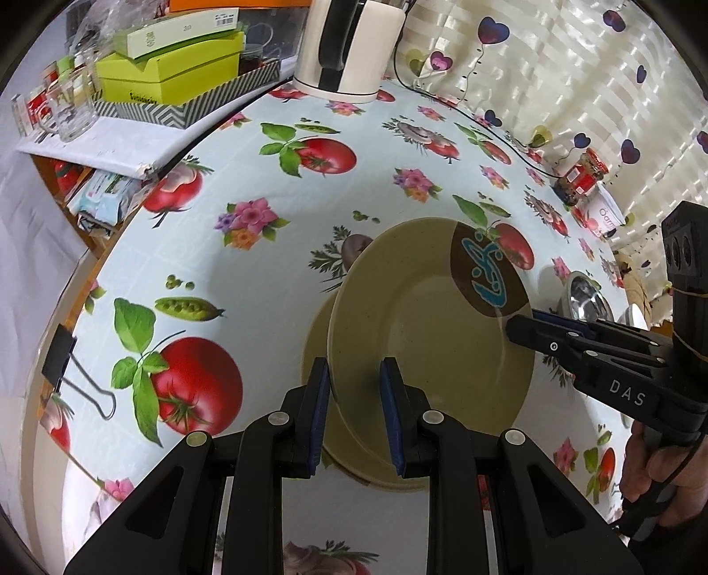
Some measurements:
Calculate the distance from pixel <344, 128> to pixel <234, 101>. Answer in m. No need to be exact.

0.17 m

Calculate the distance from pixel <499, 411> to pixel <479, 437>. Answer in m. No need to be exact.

0.09 m

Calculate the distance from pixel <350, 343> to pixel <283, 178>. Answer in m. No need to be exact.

0.19 m

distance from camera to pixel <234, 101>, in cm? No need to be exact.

Estimated at 29 cm.

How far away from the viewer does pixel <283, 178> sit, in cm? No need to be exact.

Estimated at 24 cm.

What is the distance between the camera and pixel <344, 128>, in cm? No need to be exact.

30 cm from the camera.

